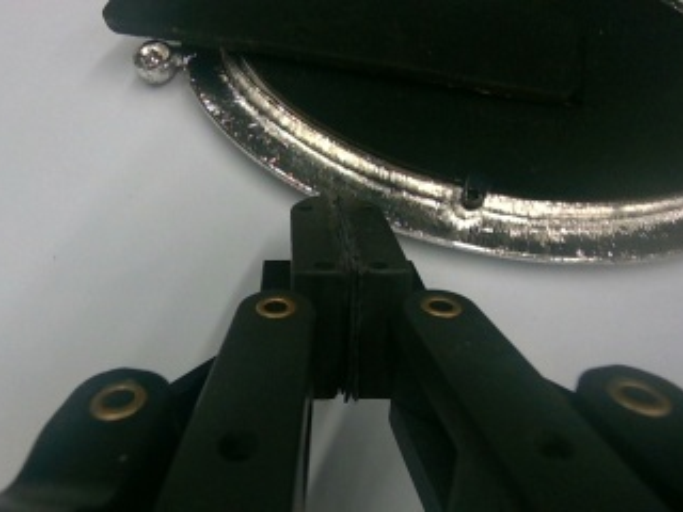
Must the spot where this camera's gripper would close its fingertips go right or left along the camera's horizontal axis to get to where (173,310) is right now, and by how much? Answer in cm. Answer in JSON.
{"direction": "left", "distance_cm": 3.5}

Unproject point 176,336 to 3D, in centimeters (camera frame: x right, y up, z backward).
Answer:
(-3.7, -1.8, -10.2)

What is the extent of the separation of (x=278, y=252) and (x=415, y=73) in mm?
64

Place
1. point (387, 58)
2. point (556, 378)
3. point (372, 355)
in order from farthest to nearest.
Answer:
point (387, 58)
point (556, 378)
point (372, 355)

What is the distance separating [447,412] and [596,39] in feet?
0.48

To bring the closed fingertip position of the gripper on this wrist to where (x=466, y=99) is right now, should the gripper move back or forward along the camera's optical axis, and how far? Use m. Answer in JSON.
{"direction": "forward", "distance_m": 0.024}

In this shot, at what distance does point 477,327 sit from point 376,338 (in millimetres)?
18

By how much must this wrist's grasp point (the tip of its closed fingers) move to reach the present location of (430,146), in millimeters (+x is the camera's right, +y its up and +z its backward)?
(26, 23, -11)

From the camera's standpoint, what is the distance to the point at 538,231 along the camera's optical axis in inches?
4.25

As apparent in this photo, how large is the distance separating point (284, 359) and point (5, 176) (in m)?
0.10

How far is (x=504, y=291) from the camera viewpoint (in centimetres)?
11.3

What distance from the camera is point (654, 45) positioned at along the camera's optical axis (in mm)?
155

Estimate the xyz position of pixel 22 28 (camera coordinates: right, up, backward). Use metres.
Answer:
(-0.105, 0.075, -0.143)

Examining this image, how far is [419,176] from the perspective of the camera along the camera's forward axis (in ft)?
0.36

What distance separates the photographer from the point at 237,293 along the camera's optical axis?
0.11 meters

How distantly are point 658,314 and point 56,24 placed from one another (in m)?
0.20

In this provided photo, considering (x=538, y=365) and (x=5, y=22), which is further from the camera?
(x=5, y=22)

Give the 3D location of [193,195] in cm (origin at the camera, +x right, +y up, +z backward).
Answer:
(-3.9, 1.6, -12.0)

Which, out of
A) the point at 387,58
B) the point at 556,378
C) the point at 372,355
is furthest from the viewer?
the point at 387,58

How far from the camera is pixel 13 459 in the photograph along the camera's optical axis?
0.286ft

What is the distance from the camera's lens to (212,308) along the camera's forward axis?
0.11 m

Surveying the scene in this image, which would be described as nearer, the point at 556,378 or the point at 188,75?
the point at 556,378

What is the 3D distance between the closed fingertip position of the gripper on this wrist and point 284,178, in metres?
0.02

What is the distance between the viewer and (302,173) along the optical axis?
4.36 inches

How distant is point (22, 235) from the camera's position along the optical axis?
10.9 centimetres

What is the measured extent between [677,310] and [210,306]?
111mm
